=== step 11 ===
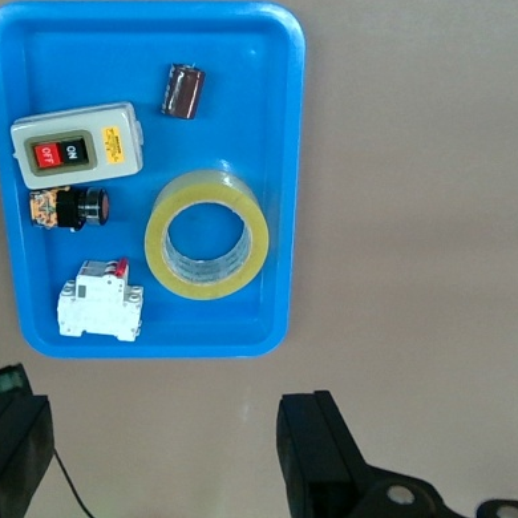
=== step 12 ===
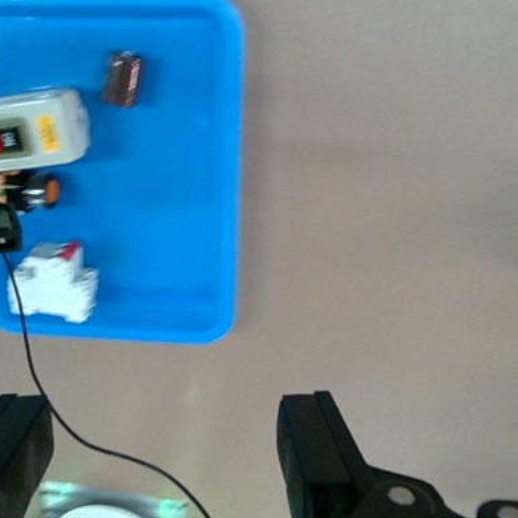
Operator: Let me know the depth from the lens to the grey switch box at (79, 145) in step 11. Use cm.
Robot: The camera is 41.9 cm from the grey switch box at (79, 145) in step 11.
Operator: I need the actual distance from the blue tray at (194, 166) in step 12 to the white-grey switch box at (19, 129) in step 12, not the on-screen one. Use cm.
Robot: Roughly 15.6 cm in a straight line.
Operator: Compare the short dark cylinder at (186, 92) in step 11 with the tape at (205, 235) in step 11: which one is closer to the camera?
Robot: Looks like the short dark cylinder.
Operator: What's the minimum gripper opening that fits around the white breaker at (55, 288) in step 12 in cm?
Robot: Around 7.9 cm across.
